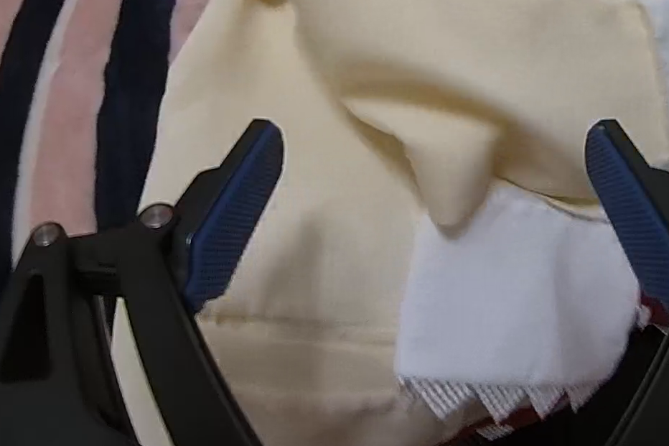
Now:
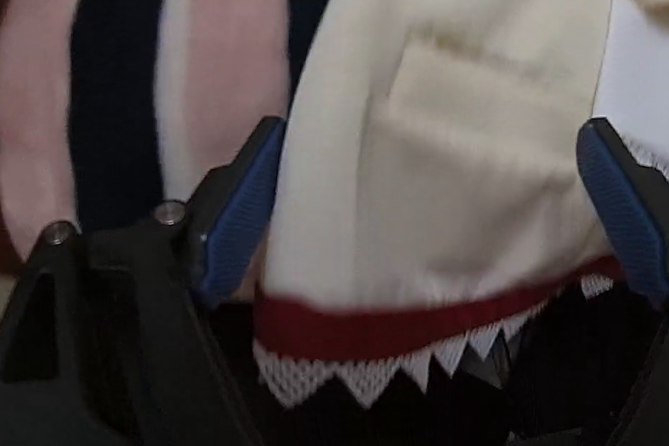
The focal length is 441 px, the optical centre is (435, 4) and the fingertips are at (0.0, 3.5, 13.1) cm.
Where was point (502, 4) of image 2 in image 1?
[294, 251]
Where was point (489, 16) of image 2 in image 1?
[276, 272]
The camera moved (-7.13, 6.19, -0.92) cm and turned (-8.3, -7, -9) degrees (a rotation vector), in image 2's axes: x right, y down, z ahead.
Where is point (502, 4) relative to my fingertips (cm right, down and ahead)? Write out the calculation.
Match in image 1: (294, 251)
Lens distortion: too large to triangulate
Estimated depth ≈ 15.3 cm
Right of the camera = (x - centre x) * depth / focal length = (502 - 435) * 15.3 / 441 = 2.3 cm
Down from the camera = (y - centre y) * depth / focal length = (4 - 4) * 15.3 / 441 = 0.0 cm
From the fingertips = (right, down, depth) - fingertips = (2.3, 0.0, 15.3) - (0.0, 3.5, 13.1) = (2.3, -3.5, 2.2) cm
Would the fingertips close on that exact spot? no
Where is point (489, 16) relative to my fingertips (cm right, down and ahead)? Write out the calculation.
Match in image 1: (276, 272)
Lens distortion: too large to triangulate
Estimated depth ≈ 14.8 cm
Right of the camera = (x - centre x) * depth / focal length = (489 - 435) * 14.8 / 441 = 1.8 cm
Down from the camera = (y - centre y) * depth / focal length = (16 - 4) * 14.8 / 441 = 0.4 cm
From the fingertips = (right, down, depth) - fingertips = (1.8, 0.4, 14.8) - (0.0, 3.5, 13.1) = (1.8, -3.1, 1.7) cm
Would the fingertips close on that exact spot? no
